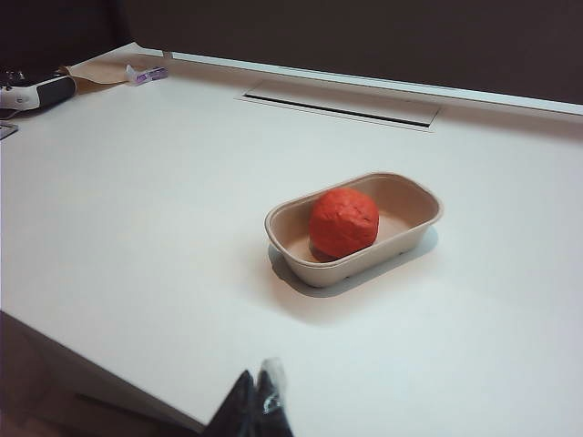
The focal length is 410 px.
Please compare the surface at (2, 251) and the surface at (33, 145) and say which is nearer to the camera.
The surface at (2, 251)

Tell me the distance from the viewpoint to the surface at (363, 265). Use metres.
~0.414 metres

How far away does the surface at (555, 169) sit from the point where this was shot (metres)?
~0.572 metres

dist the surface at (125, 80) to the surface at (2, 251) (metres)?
~0.558 metres

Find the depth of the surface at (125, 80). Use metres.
~0.926 metres

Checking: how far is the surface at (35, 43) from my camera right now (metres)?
~2.067 metres

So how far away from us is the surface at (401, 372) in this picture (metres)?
~0.344 metres

